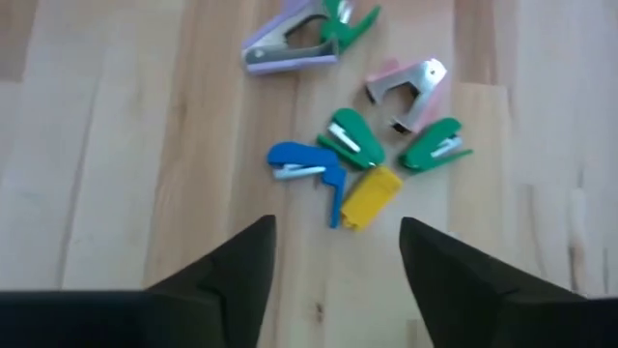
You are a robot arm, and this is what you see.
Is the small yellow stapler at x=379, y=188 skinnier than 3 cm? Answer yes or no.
yes
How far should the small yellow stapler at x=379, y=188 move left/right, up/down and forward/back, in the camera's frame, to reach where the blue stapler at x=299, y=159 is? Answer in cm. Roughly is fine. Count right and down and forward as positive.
-4, -2, +1
